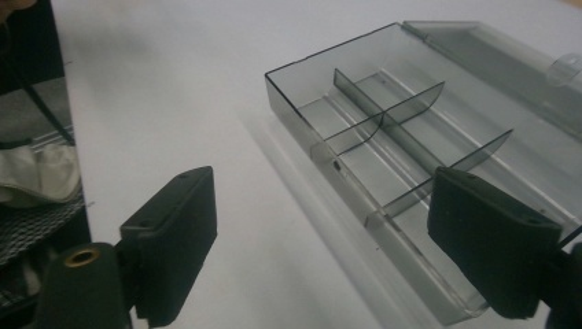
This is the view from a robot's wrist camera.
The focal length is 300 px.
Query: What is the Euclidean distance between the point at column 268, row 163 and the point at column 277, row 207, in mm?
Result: About 37 millimeters
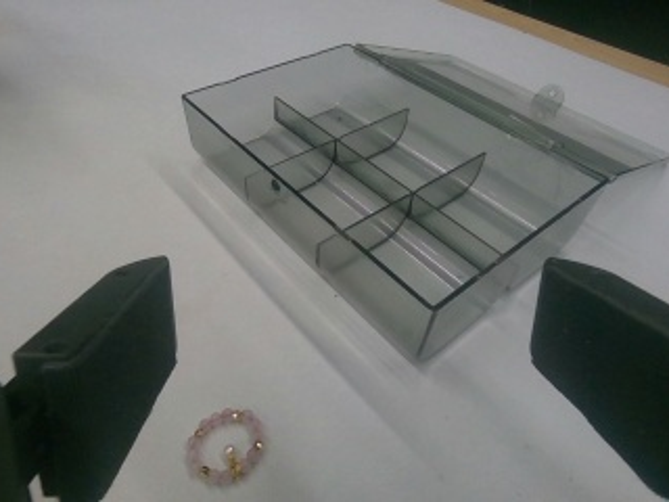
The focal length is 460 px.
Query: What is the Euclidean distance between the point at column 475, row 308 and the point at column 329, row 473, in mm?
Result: About 86 millimeters
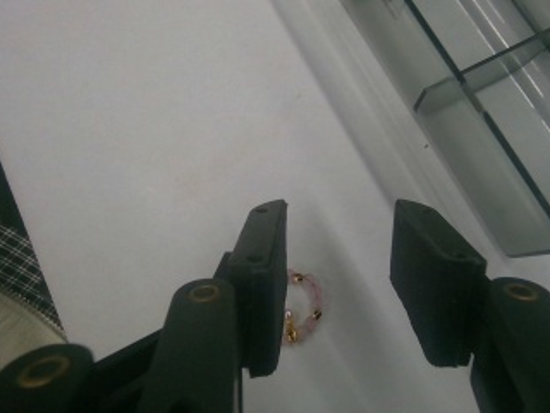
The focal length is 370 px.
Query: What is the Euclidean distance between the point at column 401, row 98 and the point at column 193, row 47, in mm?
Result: About 89 millimeters
